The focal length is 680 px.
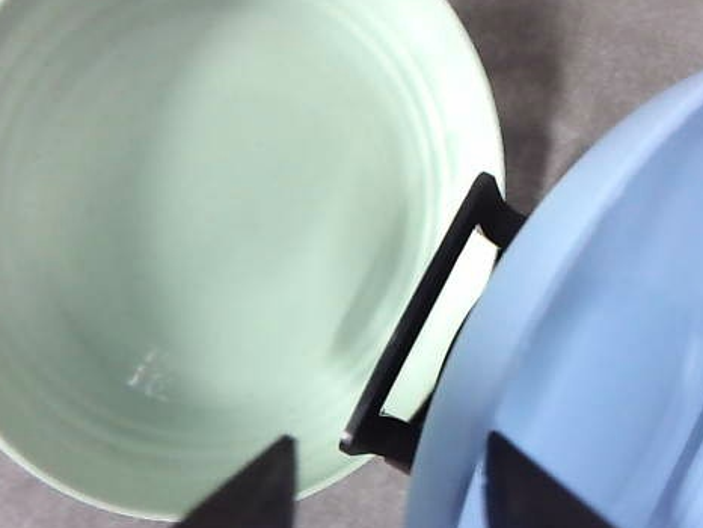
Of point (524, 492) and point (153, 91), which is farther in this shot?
point (153, 91)

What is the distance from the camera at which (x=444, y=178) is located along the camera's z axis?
26.2cm

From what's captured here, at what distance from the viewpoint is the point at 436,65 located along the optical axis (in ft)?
0.793

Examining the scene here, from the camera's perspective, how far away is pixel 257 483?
3.98 inches

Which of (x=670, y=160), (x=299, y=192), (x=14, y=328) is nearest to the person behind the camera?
(x=670, y=160)

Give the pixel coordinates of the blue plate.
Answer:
(646, 386)

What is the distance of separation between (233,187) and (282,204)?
2.0 centimetres

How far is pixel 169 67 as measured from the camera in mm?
214

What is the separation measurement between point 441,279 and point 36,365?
126mm

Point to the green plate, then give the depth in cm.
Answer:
(177, 205), 22.8 cm

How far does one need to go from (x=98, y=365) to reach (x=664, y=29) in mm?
265

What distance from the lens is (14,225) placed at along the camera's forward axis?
196mm

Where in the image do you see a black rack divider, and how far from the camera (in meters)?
(412, 317), 0.221 meters

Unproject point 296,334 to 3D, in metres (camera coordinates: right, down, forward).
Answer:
(-0.021, 0.027, 0.257)

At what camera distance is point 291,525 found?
116 mm

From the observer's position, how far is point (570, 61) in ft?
0.995

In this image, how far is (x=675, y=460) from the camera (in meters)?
0.217

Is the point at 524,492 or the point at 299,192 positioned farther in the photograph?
the point at 299,192

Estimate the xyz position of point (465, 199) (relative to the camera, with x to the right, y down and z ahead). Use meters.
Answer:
(0.038, -0.021, 0.225)
